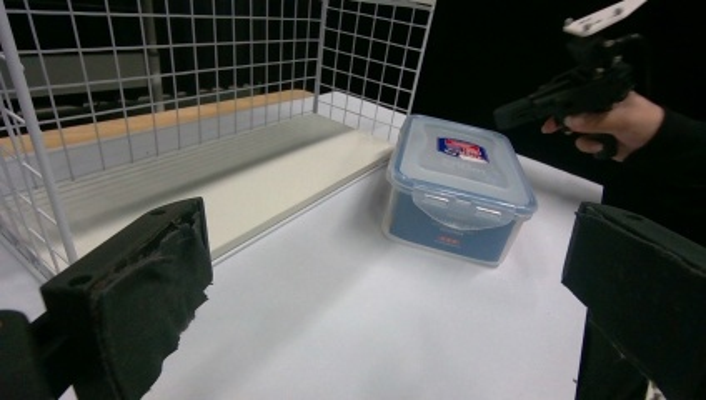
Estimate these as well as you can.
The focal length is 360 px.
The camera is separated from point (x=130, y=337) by 62 millimetres.
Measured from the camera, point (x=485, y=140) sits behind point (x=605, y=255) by 323 millimetres.
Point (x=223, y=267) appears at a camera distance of 269 millimetres.
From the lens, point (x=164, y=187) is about 323 millimetres away.
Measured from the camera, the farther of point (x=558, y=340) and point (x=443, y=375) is point (x=558, y=340).
